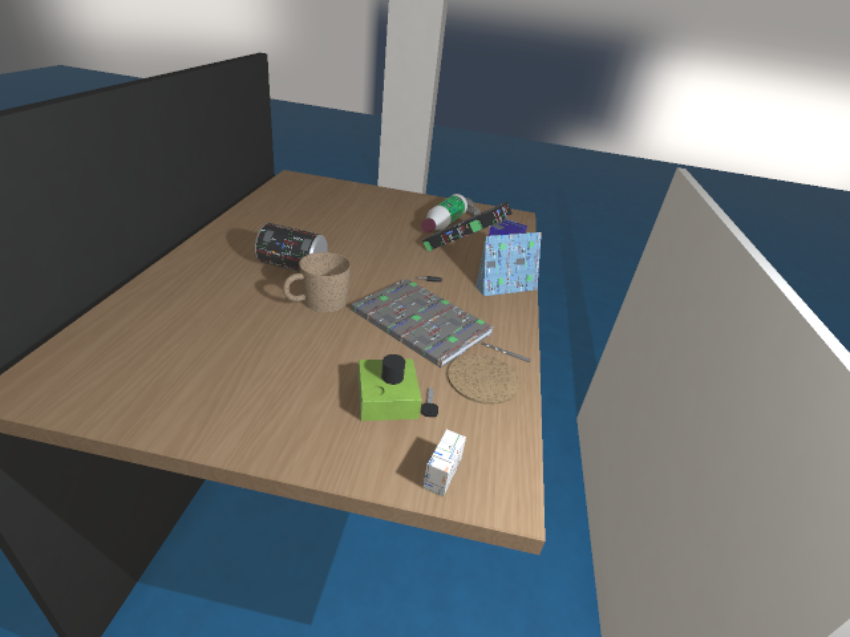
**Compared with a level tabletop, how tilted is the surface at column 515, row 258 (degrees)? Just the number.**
73

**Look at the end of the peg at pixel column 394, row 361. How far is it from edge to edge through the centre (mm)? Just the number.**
30

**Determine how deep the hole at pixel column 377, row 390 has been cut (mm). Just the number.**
4

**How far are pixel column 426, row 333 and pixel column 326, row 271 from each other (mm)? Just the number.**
218

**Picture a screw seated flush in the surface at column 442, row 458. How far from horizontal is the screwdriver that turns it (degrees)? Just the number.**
90

